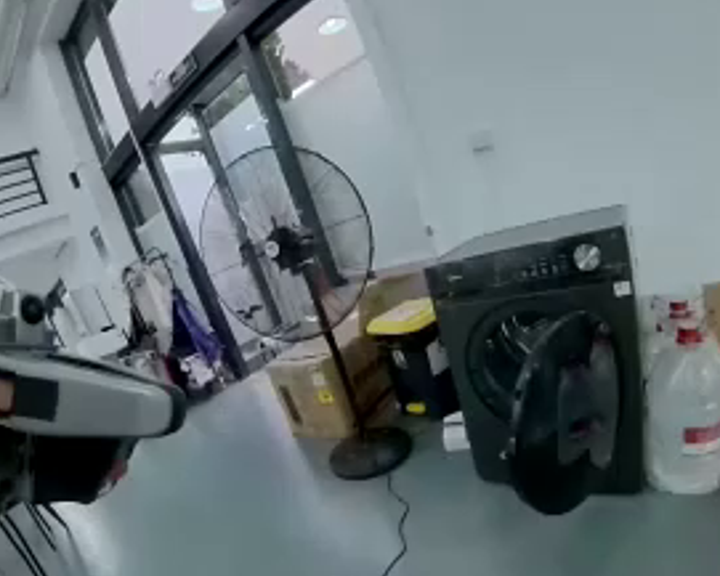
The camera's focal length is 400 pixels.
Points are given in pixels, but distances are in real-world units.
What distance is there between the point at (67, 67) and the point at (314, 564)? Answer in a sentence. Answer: A straight line from the point at (67, 67) to the point at (314, 564) would be 19.6 ft long.
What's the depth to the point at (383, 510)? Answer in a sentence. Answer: The camera is separated from the point at (383, 510) by 4.6 ft.
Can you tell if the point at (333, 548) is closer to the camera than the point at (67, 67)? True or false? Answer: True
